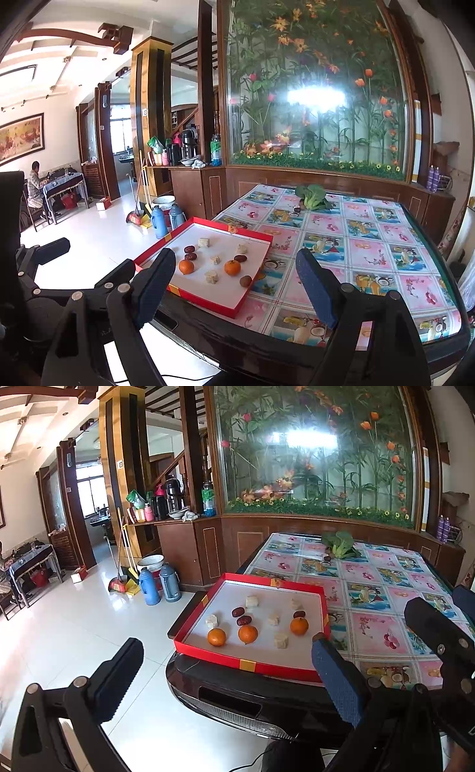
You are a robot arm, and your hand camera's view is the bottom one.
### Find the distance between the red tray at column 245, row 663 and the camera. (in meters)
0.27

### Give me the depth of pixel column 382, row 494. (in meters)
1.19

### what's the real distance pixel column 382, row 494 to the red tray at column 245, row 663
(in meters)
1.69

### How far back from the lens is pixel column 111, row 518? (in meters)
1.86

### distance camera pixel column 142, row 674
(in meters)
1.07

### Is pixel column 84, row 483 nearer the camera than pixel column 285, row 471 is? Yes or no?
no

